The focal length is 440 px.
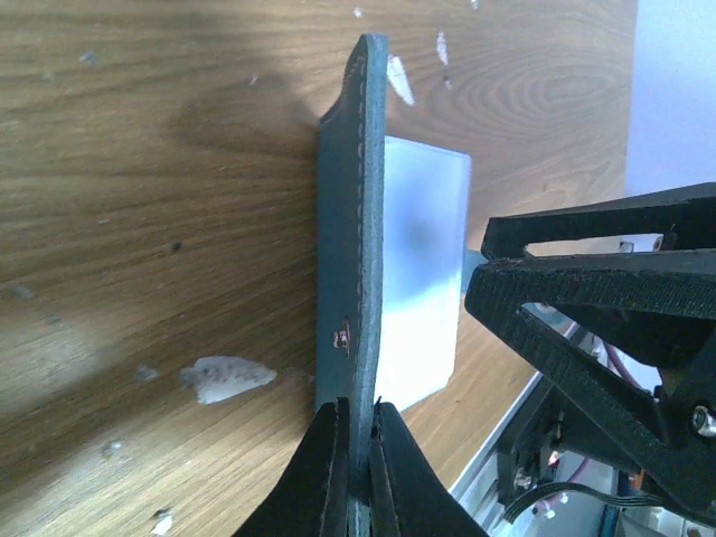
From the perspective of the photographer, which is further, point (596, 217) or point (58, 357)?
point (596, 217)

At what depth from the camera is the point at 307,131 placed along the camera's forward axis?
0.427 ft

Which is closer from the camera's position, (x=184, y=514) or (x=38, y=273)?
(x=38, y=273)

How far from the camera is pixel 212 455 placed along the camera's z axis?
12.0 centimetres

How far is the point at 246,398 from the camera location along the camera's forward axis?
0.13 meters

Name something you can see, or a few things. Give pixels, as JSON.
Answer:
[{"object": "card holder", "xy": [350, 224]}]

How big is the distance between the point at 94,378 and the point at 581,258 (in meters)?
0.12

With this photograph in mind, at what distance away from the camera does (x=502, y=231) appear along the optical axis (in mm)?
159

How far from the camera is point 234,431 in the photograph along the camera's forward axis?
12.4cm

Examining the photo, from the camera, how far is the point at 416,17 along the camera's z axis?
16.2 cm

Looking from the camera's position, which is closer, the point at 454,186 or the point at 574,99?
the point at 454,186

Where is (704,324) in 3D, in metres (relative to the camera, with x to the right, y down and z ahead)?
(0.114, 0.017, 0.143)

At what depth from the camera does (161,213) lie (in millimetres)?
101

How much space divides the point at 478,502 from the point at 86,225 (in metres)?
0.28

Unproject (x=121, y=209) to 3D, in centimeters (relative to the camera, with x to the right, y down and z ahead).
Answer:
(-5.1, -1.4, 9.4)

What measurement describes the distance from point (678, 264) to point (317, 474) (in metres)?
0.09

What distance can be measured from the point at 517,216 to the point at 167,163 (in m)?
0.12

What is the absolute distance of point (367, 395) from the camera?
0.08 metres
